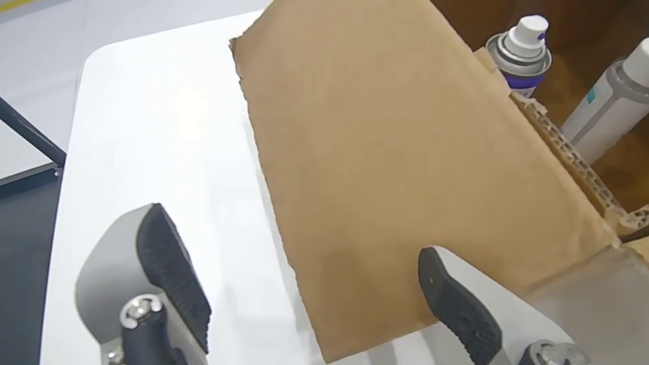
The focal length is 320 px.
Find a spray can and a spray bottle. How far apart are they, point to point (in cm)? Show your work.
Spray can: at (520, 53), depth ≈ 19.8 cm
Spray bottle: at (632, 86), depth ≈ 19.1 cm
Gap in the image plane ≈ 7.4 cm
Depth gap = 19.8 - 19.1 = 0.7 cm
Total distance = √(gap in the image plane² + depth gap²) = √(7.4² + 0.7²) = 7.4 cm
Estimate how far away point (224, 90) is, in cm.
35.0
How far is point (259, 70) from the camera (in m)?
0.231
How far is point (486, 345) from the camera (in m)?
0.087
